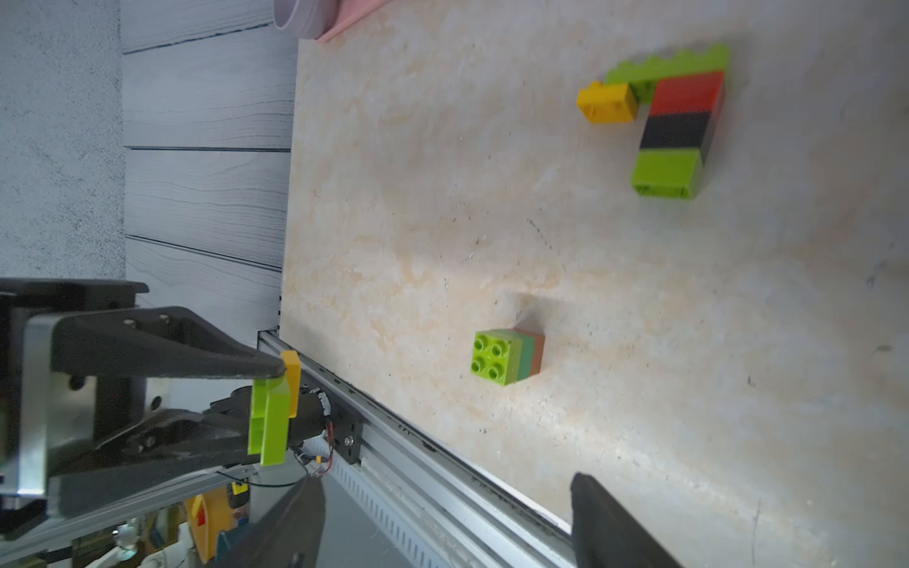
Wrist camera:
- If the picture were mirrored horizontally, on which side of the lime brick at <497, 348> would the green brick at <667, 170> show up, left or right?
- Left.
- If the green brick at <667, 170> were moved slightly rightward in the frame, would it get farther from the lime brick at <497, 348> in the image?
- Yes.
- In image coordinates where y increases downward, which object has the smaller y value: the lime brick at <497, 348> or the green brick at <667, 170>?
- The green brick.
